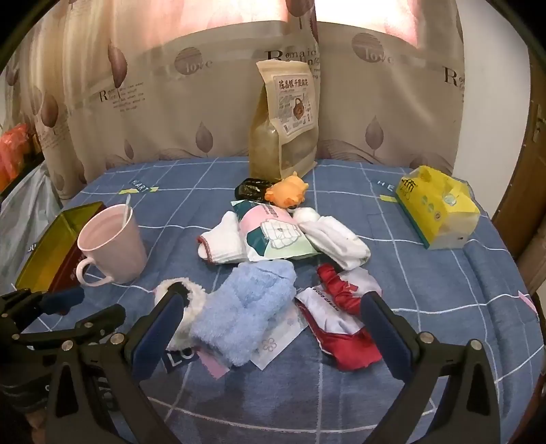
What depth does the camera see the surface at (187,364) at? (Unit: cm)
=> 16.4 centimetres
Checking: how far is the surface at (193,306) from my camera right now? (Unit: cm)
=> 16.8 centimetres
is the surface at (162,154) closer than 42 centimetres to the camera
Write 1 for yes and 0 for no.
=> 0
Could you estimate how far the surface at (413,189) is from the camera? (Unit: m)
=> 0.304 metres
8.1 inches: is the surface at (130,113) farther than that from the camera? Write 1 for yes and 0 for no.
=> 1
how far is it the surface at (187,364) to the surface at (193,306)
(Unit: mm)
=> 66 millimetres
